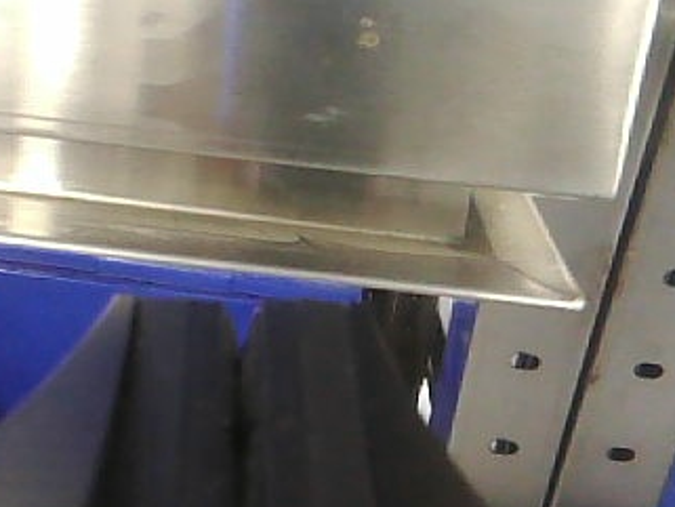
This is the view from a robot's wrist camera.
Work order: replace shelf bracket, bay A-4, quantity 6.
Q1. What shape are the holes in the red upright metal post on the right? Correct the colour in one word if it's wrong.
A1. Grey

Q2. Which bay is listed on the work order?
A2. Bay A-4

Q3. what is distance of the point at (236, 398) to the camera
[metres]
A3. Roughly 0.101m

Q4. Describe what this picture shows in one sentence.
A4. Dark gripper fingers point towards a shiny metal ledge with a metal panel above it, with blue surfaces behind and grey metal uprights with holes on the right.

